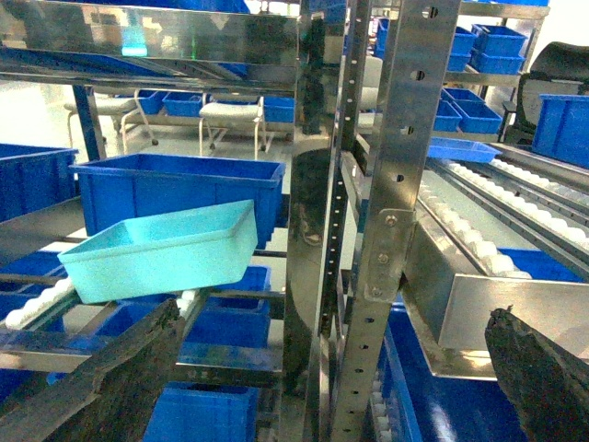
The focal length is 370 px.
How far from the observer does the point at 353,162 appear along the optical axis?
87.1 centimetres

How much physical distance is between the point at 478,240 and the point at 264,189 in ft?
1.76

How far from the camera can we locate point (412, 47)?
32.0 centimetres

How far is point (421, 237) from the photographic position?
379mm

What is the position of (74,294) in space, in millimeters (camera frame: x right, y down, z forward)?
(-419, 120, 671)

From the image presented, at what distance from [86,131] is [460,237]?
110.9 cm

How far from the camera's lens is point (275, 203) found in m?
0.91

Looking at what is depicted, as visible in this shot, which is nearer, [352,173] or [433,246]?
[433,246]

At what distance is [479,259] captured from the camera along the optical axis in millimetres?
404

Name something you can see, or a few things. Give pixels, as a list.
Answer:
- blue bin (161,250)

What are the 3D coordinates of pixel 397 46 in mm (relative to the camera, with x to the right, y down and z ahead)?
(83, -160, 321)

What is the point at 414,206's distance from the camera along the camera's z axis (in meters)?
0.40

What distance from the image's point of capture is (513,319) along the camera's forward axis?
91 millimetres

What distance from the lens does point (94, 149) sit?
113.3cm

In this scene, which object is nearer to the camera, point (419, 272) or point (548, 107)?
point (419, 272)

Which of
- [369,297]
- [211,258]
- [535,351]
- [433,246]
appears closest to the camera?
[535,351]
